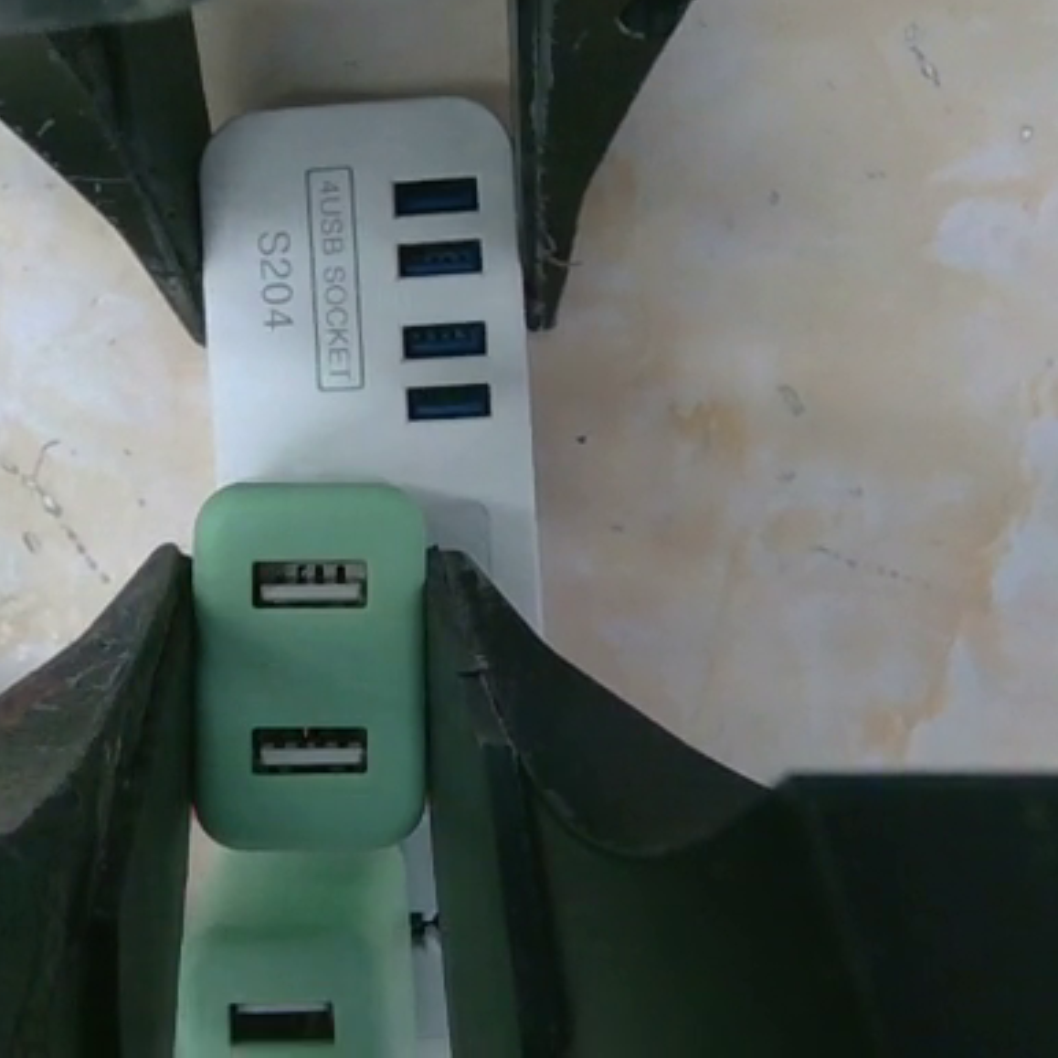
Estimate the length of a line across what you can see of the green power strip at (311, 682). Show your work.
True size: about 3.9 cm
Opposite edges: (311, 486), (311, 848)
Size in pixels = 848 - 486 = 362 px
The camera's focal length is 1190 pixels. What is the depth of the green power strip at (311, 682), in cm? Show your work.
Distance = focal length * true size / size in pixels = 1190 * 3.9 / 362 = 12.8 cm
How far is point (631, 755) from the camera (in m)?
0.08
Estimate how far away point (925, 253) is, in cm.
20.2
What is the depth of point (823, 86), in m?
0.20
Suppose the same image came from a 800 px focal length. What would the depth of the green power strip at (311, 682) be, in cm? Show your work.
Distance = focal length * true size / size in pixels = 800 * 3.9 / 362 = 8.6 cm
